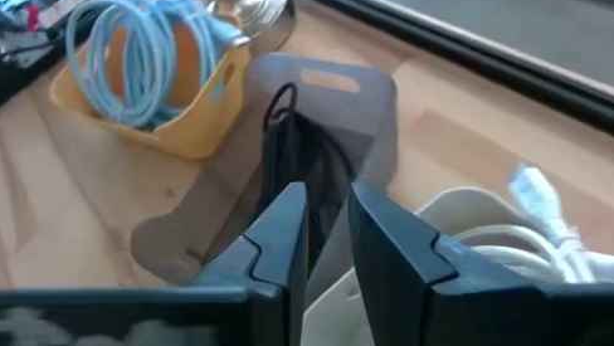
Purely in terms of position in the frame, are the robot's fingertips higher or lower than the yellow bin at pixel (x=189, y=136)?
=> In the frame, the robot's fingertips appear lower than the yellow bin at pixel (x=189, y=136).
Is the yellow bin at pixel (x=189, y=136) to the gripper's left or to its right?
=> Left, judging by the image.
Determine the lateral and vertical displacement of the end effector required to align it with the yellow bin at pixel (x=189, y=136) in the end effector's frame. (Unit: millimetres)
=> The gripper should go 109 millimetres to the left and 74 millimetres down.
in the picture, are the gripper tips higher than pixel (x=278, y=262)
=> Yes.
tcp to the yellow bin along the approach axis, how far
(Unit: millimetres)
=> It's 251 millimetres.
